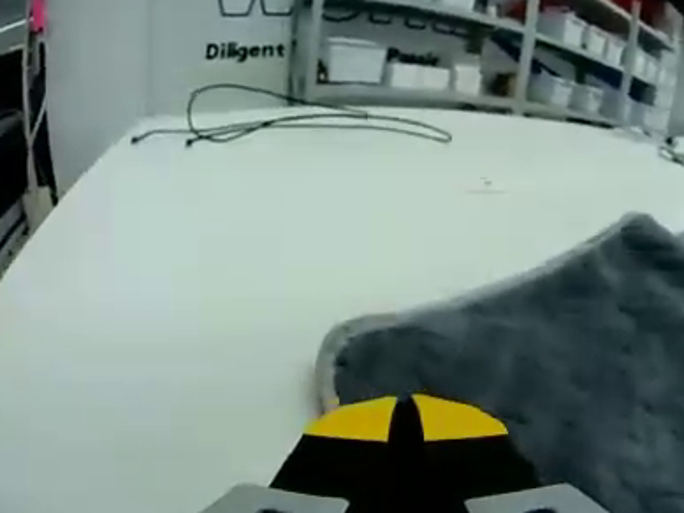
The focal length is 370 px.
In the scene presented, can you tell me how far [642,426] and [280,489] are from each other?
0.15m

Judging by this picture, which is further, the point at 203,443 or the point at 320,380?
the point at 320,380

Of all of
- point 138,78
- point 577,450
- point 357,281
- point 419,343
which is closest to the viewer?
point 577,450

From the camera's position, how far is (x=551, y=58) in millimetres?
2960

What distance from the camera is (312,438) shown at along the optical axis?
0.09 m

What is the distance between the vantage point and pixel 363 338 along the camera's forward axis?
0.559 feet

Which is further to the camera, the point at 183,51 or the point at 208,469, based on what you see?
the point at 183,51

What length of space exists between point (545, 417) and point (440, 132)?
62.6 cm

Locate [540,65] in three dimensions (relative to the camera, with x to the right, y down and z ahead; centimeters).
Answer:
(192.3, -190.9, 297.3)

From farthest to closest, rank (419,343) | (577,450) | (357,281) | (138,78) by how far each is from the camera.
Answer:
1. (138,78)
2. (357,281)
3. (419,343)
4. (577,450)

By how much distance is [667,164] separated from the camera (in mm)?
754

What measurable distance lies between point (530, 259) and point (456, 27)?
303.4 centimetres

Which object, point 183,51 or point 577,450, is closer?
point 577,450

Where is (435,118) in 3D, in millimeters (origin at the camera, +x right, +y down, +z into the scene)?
(215, -328, 824)

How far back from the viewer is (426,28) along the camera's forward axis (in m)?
2.48

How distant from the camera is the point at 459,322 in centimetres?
17.8

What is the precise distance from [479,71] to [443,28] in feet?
1.62

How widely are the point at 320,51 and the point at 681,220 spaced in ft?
7.33

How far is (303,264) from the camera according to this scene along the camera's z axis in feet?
0.80

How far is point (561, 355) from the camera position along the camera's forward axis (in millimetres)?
155

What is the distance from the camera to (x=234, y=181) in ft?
1.24

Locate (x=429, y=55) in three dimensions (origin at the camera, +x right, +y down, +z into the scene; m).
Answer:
(0.657, -1.606, 2.606)
